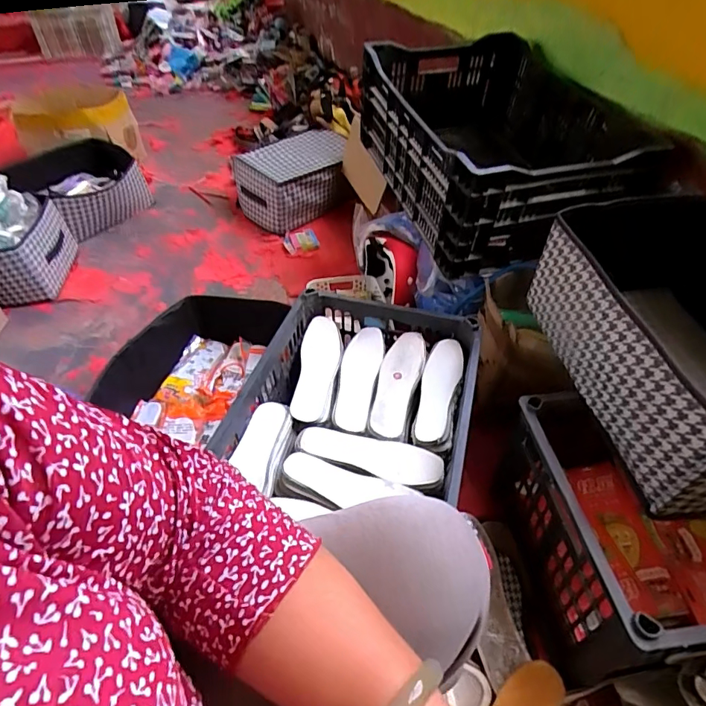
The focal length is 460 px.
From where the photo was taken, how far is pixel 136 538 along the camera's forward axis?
25.4cm

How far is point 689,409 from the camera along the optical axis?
497 millimetres

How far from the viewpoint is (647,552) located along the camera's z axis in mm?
736

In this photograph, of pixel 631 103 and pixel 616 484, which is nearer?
pixel 616 484

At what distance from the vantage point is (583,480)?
82.1 centimetres

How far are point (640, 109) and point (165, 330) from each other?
1083 millimetres

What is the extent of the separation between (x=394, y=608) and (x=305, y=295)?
608mm

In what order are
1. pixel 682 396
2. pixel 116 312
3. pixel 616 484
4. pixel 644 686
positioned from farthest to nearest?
1. pixel 116 312
2. pixel 616 484
3. pixel 644 686
4. pixel 682 396

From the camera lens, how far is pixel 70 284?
145.6cm

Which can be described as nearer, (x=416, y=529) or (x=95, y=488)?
(x=95, y=488)

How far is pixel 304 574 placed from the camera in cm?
29.9

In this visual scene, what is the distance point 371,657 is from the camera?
0.269 metres

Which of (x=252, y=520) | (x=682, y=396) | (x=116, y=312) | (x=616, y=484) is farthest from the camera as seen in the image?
(x=116, y=312)

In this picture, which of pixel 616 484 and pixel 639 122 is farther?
pixel 639 122

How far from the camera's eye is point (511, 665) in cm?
66.5

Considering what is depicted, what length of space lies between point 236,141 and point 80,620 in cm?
256.7

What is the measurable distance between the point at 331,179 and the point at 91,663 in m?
1.534

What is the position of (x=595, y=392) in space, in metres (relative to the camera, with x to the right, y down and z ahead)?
(0.344, 0.057, 0.658)

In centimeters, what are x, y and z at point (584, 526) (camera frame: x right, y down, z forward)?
(28.9, 21.6, 57.8)

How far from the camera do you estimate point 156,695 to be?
21.4 centimetres

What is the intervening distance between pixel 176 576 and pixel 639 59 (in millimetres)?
1172

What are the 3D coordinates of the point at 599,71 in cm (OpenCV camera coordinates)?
(53.1, -60.5, 99.9)

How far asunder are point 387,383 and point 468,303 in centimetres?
29.8
